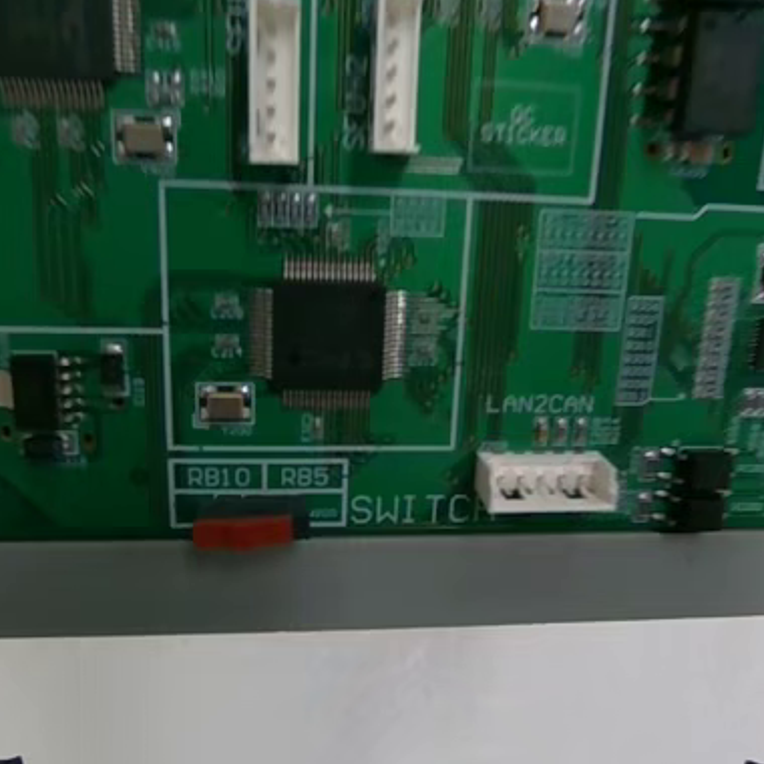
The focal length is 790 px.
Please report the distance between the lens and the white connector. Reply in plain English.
The distance between the lens and the white connector is 3.0 inches.
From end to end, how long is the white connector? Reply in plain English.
In the real world, the longest dimension of the white connector is about 0.5 inches.
